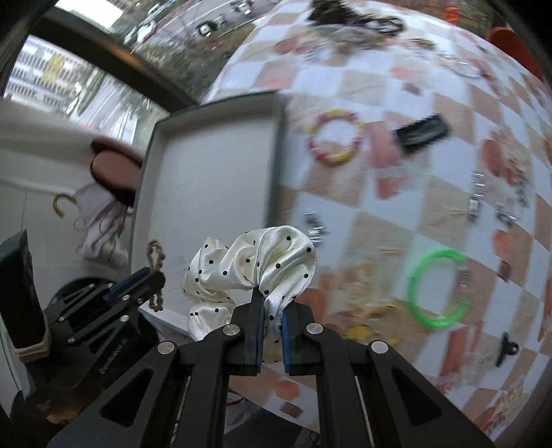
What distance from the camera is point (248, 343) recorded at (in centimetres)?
7.3

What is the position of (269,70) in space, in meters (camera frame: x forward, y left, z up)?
(0.252, 0.001, 0.251)

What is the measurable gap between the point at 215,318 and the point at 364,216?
0.535 feet

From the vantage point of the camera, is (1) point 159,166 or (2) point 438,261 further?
(1) point 159,166

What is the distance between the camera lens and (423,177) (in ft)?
0.57

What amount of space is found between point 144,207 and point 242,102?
208 millimetres

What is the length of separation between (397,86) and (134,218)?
0.41m

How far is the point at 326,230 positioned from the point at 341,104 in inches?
6.22

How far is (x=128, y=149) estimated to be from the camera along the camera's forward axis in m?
0.51

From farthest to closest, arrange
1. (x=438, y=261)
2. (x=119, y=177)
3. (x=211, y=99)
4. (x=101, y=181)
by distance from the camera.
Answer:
(x=119, y=177) > (x=101, y=181) > (x=211, y=99) > (x=438, y=261)

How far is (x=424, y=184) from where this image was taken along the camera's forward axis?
0.566 feet

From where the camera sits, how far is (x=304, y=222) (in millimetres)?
217

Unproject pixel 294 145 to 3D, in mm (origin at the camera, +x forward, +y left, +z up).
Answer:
(229, -27, 104)

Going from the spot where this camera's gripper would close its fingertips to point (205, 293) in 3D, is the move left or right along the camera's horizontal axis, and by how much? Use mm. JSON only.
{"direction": "left", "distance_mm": 39}

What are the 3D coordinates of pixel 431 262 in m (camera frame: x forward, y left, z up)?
(0.165, -0.159, -0.026)

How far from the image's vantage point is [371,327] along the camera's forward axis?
0.18 m

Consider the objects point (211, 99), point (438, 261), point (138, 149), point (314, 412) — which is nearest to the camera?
point (438, 261)

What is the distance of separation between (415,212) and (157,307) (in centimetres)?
28.2

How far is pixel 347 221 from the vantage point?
0.20m

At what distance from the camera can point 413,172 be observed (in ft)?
0.58

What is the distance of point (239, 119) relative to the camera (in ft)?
0.83

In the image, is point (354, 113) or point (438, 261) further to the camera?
point (354, 113)

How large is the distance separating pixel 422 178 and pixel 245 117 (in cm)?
22.8

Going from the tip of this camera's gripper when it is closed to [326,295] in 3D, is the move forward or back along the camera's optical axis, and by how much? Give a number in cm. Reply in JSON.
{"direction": "forward", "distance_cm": 7.2}

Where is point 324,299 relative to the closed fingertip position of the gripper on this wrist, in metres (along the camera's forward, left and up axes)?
(0.072, -0.053, -0.028)

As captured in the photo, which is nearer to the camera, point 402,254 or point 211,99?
point 402,254

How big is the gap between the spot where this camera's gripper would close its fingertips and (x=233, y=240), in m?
0.12
